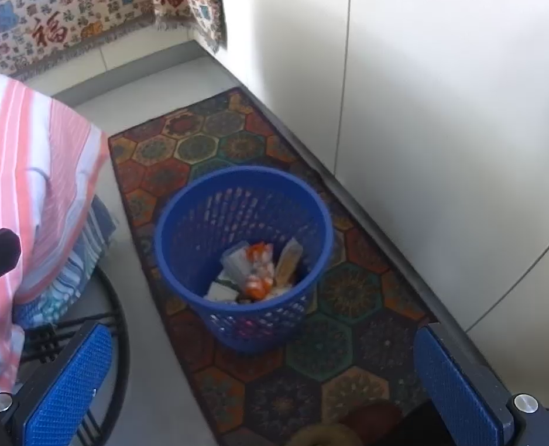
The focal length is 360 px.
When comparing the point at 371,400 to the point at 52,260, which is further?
the point at 371,400

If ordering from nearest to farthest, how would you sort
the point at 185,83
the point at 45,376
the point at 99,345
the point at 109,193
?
1. the point at 45,376
2. the point at 99,345
3. the point at 109,193
4. the point at 185,83

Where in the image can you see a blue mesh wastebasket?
(246, 258)

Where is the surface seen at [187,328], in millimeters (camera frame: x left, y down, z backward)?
(168, 206, -667)

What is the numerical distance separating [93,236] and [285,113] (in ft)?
1.678

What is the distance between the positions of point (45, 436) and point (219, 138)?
0.988m

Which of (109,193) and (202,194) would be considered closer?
(202,194)

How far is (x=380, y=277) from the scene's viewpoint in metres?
0.712

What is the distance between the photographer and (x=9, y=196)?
270 mm

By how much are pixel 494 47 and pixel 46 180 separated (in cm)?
48.1

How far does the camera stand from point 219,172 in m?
0.566

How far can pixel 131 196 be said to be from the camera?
88.3 cm

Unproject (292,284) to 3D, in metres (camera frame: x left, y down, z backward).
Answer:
(-0.034, 0.113, -0.662)

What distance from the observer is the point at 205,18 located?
0.925 m

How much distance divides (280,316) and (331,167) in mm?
369

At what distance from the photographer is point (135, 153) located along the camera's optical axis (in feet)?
3.235

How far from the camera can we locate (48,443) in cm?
6.1

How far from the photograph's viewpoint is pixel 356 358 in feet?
2.020
